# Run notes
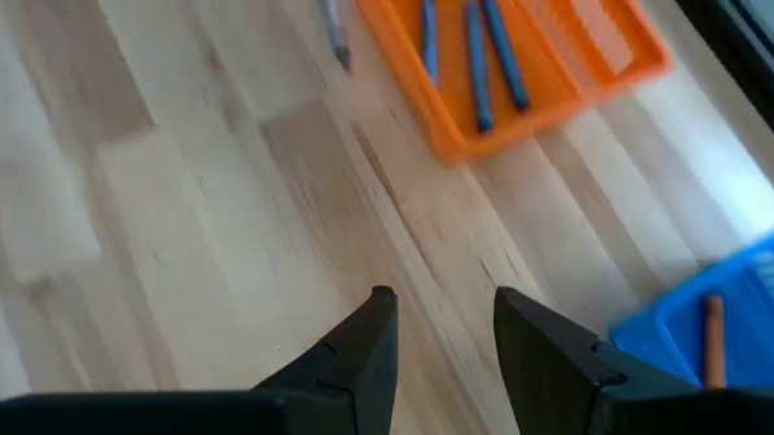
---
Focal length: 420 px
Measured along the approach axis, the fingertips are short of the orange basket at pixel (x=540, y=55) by 17 centimeters.
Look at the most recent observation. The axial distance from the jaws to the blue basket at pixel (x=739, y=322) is 9 centimeters.
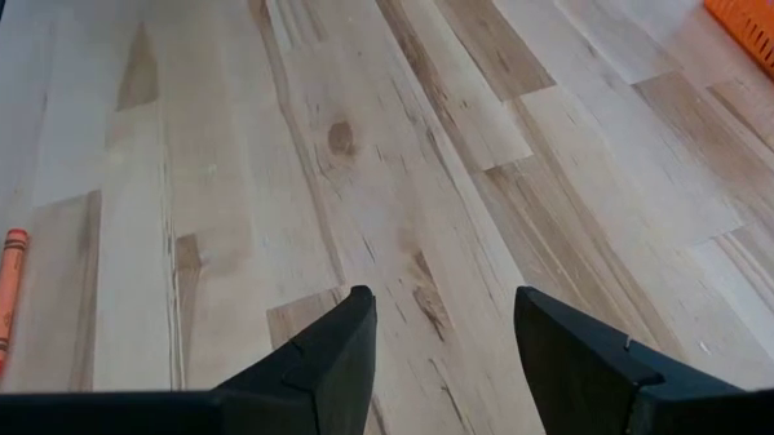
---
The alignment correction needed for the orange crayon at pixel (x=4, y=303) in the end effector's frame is 23 centimeters to the left and 6 centimeters down.
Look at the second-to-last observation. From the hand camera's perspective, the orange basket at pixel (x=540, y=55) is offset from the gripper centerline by 7 centimeters up.
